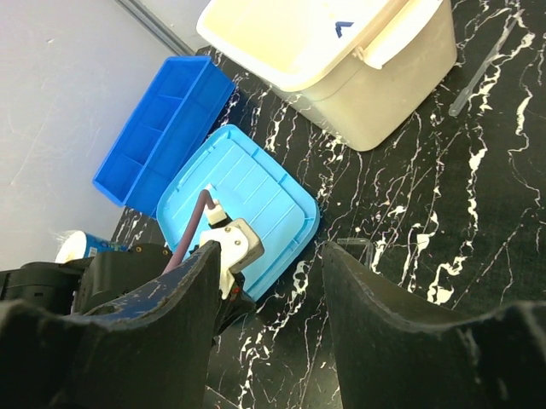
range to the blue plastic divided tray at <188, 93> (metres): 0.646
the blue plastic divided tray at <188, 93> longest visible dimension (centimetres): 33.7
